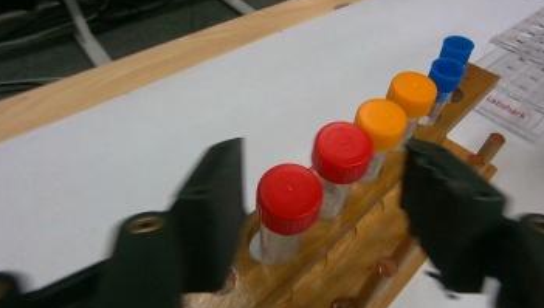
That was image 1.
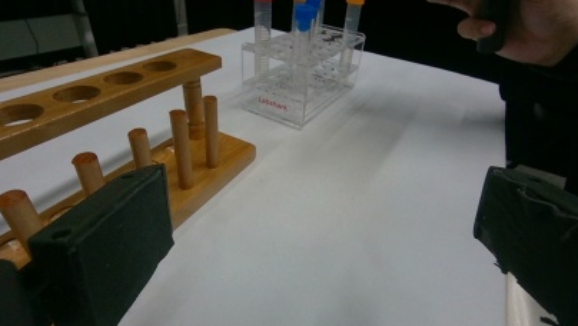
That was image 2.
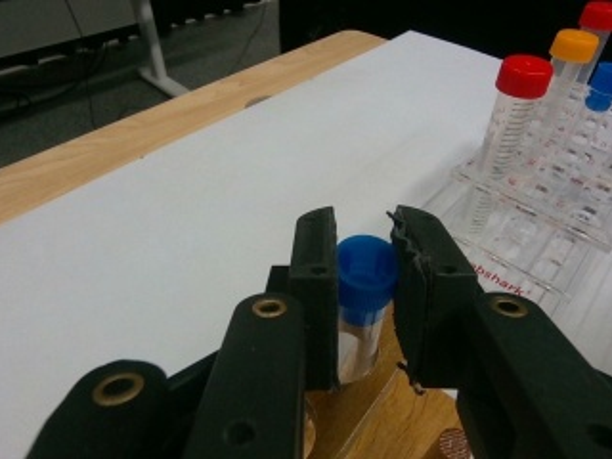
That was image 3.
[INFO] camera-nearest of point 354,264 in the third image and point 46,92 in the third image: point 354,264 in the third image
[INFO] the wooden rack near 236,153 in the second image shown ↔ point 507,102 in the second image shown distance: 0.396 m
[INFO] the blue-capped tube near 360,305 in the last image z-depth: 0.090 m
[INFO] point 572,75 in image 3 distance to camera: 0.219 m
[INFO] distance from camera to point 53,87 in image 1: 0.388 m
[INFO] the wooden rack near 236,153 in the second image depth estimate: 0.261 m
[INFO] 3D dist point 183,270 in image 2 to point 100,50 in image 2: 2.449 m
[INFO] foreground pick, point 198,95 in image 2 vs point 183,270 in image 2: point 183,270 in image 2
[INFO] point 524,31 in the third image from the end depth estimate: 0.294 m
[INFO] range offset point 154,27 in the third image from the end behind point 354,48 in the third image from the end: 1.298 m
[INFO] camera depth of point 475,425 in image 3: 0.070 m
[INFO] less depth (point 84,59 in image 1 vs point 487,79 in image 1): point 487,79 in image 1
